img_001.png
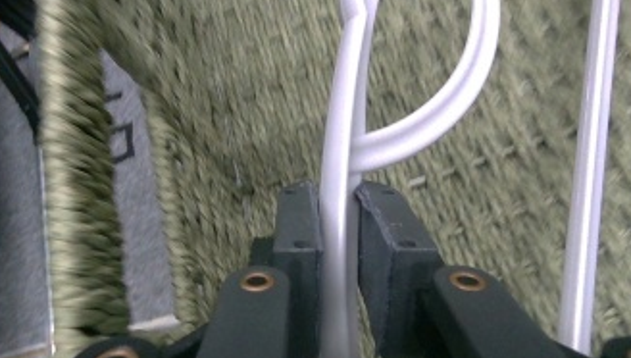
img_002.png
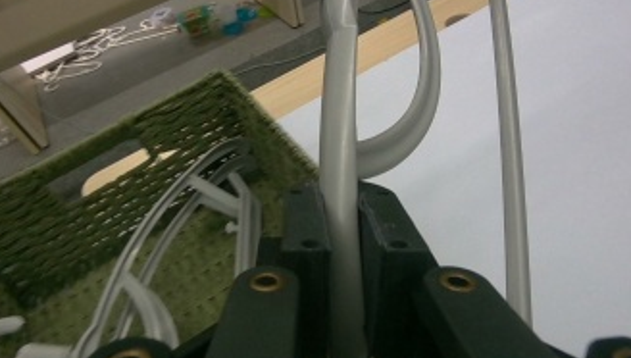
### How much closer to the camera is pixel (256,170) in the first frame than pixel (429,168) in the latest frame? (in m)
0.22

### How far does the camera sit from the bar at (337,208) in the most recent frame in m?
0.10

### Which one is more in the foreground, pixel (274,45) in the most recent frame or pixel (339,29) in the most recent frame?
pixel (339,29) in the most recent frame

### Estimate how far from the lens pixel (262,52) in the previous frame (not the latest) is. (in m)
0.21

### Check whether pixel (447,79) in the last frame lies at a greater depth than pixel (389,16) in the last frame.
No.

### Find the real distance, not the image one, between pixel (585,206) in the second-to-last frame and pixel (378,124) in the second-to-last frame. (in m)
0.09

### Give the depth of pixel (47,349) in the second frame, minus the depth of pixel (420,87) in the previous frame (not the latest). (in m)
0.05

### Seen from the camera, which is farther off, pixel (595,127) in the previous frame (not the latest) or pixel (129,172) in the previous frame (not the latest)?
pixel (129,172) in the previous frame (not the latest)

